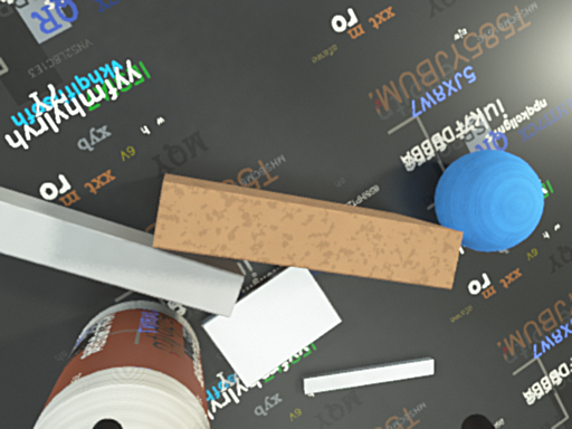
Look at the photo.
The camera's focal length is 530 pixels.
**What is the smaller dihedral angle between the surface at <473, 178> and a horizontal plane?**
about 57 deg

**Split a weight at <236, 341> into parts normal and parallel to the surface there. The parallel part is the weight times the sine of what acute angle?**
about 0 deg

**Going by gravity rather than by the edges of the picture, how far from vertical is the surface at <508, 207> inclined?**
about 79 deg

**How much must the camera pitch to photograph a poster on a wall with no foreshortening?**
about 76 deg

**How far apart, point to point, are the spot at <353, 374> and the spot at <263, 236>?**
about 139 mm

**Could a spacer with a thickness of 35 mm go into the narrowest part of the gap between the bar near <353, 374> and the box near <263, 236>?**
yes

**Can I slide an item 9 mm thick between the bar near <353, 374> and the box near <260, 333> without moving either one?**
yes

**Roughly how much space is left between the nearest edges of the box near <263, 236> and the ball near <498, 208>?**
about 15 mm

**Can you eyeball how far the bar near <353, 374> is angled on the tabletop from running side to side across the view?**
about 3 deg

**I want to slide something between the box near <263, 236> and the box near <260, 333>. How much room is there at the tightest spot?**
about 6 mm

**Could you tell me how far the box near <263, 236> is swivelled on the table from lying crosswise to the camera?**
about 11 deg

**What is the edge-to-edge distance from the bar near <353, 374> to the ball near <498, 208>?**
about 77 mm

